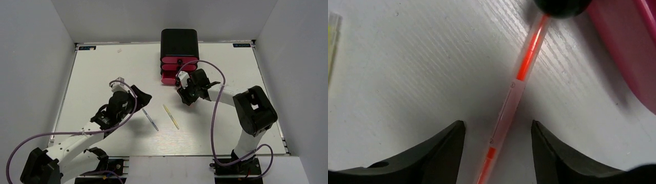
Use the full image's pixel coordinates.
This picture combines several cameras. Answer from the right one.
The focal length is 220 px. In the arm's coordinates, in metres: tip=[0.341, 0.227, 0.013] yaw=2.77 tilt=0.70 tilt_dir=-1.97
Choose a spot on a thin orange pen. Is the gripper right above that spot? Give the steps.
Thin orange pen: at (512, 90)
Going straight down, the gripper lands at: (497, 124)
Gap right in the picture ≈ 0.010 m
Gap up in the picture ≈ 0.025 m
Picture right, in the arm's axes = (cos(yaw), sin(yaw)) = (cos(2.77), sin(2.77)) = (-0.932, 0.363)
Picture up, in the arm's axes = (-sin(yaw), cos(yaw)) = (-0.363, -0.932)
Move = gap right * picture right + gap up * picture up = 0.010 * (-0.932, 0.363) + 0.025 * (-0.363, -0.932) = (-0.018, -0.020) m
New position = tip + move = (0.341, 0.227) + (-0.018, -0.020) = (0.323, 0.207) m
Length of the move = sqrt((-0.018)^2 + (-0.020)^2) = 0.027 m
Lined up (within 0.02 m)? 0.027 >= 0.02, so no
